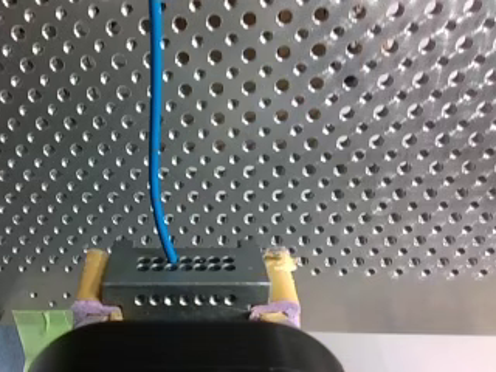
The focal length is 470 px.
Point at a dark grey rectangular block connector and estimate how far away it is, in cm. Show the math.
Pixel: (208, 287)
Edges: (104, 281), (268, 281)
Size in the image = 268 - 104 = 164 px
Actual size ≈ 3.8 cm
Distance = focal length × actual size / size in the image = 470 × 3.8 / 164 = 10.9 cm
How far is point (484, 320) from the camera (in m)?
0.367
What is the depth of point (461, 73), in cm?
27.0
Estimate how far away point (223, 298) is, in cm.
10.9
